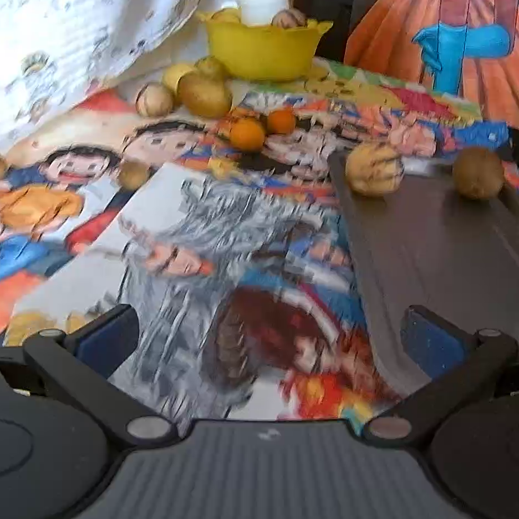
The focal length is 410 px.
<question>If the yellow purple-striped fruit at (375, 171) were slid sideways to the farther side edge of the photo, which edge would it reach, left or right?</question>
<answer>Left</answer>
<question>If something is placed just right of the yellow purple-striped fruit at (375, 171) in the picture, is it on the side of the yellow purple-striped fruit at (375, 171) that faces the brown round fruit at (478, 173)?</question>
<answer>Yes</answer>
